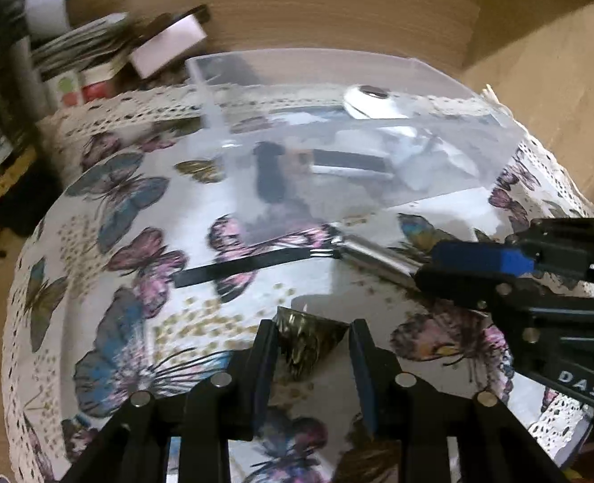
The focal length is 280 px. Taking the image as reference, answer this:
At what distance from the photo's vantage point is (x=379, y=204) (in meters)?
0.18

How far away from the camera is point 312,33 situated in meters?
0.28

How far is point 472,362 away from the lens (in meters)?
0.12

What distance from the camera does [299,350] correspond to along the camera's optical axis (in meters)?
0.11

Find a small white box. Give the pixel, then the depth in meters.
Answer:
(167, 46), 0.188 meters

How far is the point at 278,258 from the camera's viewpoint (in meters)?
0.15

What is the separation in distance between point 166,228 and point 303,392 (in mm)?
120

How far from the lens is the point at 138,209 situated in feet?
0.53

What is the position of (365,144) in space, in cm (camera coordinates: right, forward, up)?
(3.2, 12.4, 4.7)

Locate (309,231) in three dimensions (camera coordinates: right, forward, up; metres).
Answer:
(0.007, 0.164, 0.006)

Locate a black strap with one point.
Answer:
[243, 265]

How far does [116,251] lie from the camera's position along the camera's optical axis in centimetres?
14.1

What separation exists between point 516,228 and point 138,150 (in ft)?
1.12

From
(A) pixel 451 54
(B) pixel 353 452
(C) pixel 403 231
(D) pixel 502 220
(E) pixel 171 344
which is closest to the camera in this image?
(B) pixel 353 452

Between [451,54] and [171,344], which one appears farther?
[451,54]

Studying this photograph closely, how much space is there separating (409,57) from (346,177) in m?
0.36

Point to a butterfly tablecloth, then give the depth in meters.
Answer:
(135,310), 0.121 meters

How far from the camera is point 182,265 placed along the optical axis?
0.14m

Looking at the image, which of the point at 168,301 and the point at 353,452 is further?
the point at 168,301

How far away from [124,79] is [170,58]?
48 millimetres
